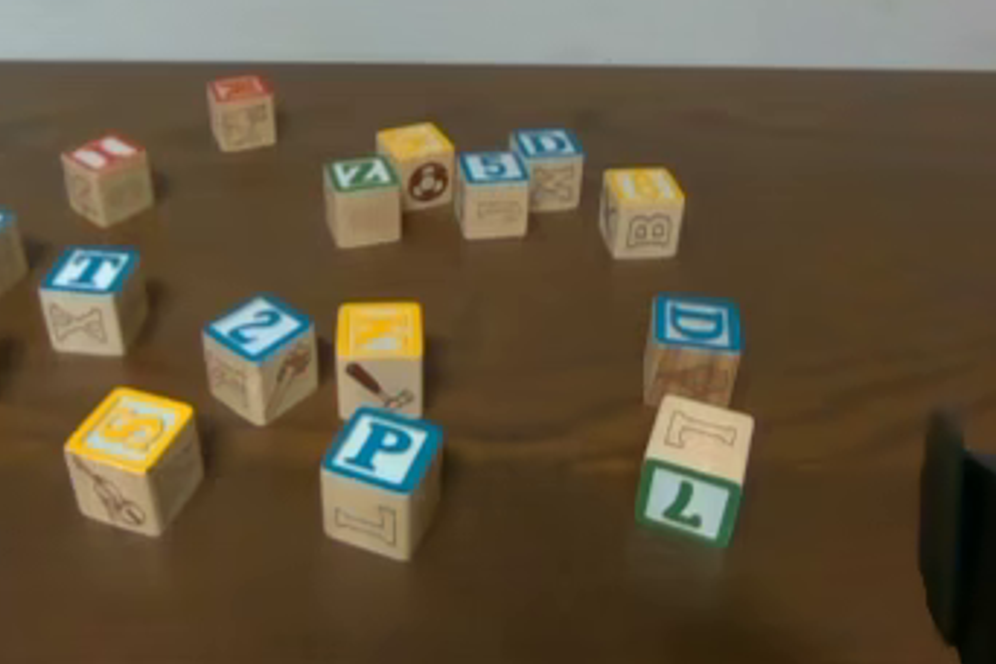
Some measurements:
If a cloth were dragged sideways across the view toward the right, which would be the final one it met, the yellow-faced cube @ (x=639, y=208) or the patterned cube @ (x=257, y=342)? the yellow-faced cube
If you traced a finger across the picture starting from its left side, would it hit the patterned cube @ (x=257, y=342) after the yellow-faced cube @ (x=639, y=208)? no
